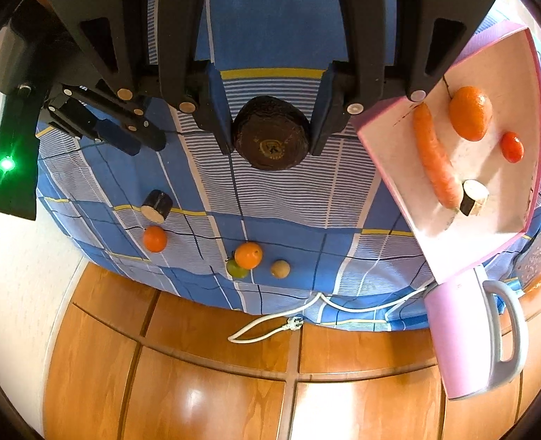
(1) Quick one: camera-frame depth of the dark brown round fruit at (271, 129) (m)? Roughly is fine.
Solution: 0.10
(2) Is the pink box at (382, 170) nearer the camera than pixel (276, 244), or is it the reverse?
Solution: pink box at (382, 170)
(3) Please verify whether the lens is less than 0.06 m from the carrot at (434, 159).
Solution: Nope.
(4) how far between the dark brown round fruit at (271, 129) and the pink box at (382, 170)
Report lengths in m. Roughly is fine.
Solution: 0.08
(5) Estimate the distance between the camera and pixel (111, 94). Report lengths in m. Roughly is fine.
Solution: 0.08
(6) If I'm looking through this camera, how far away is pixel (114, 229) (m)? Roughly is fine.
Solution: 0.32
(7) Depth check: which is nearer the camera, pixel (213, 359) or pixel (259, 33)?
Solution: pixel (259, 33)
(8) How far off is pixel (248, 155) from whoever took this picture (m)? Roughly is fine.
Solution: 0.11
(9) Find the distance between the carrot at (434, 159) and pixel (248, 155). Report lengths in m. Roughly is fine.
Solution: 0.14
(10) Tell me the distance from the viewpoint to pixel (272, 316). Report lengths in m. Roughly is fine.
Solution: 0.30
